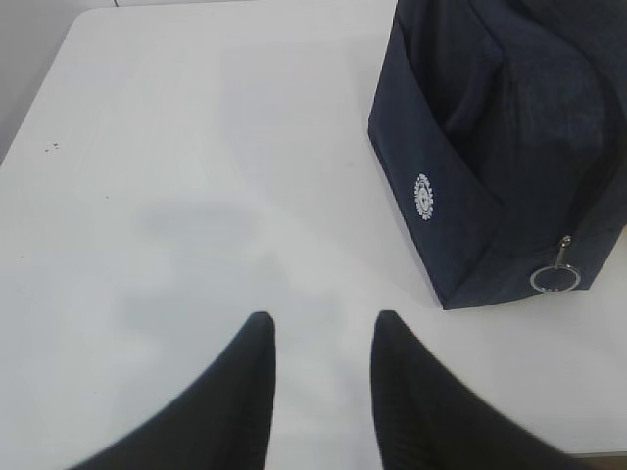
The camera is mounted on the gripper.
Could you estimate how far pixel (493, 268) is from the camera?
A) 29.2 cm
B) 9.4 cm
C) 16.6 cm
A
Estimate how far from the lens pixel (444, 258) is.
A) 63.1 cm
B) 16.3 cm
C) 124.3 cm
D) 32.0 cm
D
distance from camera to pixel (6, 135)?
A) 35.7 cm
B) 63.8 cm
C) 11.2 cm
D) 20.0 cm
B
